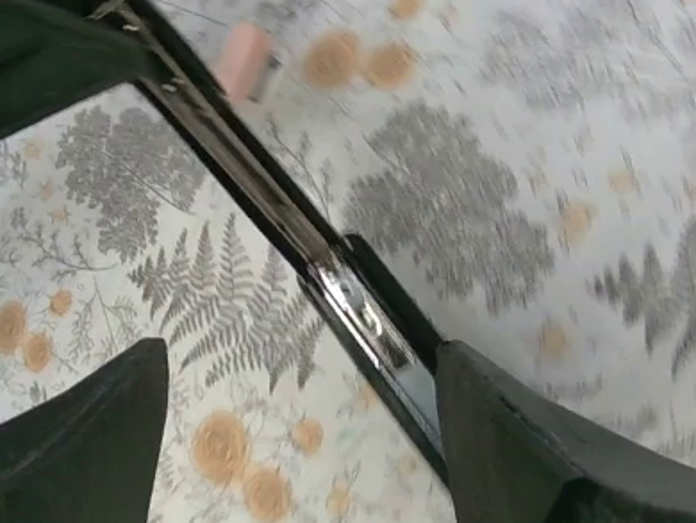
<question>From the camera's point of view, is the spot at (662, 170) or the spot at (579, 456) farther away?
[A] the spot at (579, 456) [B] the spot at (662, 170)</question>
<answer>B</answer>
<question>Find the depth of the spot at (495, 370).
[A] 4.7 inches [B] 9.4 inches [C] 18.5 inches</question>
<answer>A</answer>
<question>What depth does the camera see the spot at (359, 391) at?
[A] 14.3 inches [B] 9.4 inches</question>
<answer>A</answer>
